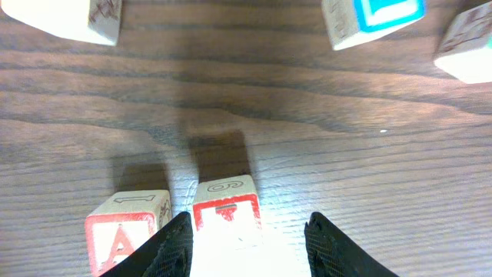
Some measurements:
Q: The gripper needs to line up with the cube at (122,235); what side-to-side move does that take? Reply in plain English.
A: For the fingers to line up with the cube at (122,235), the hand should shift 2.1 in left.
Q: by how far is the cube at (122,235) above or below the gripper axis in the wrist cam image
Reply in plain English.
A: The gripper's vertical error to the cube at (122,235), expressed in its own frame, is 0.5 in down.
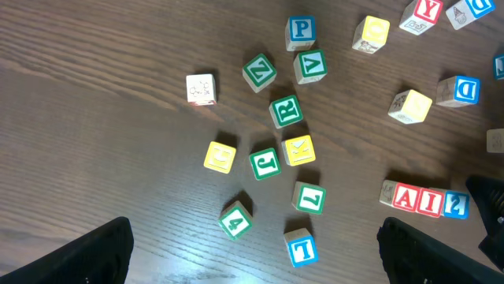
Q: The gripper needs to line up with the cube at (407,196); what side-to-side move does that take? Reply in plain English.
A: For the fingers to line up with the cube at (407,196), the hand should shift 7.1 in right.
